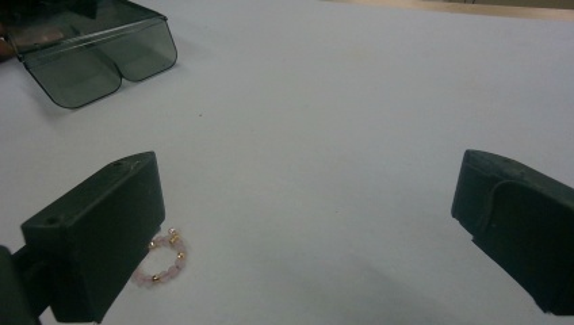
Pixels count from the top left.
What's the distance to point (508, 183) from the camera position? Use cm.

6.8 centimetres.

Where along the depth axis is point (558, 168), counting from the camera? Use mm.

156 millimetres.

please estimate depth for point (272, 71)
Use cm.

28.0 centimetres.

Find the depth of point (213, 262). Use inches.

5.5 inches.

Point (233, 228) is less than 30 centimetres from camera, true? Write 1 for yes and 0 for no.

1

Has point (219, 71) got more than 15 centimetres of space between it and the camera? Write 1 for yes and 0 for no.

1

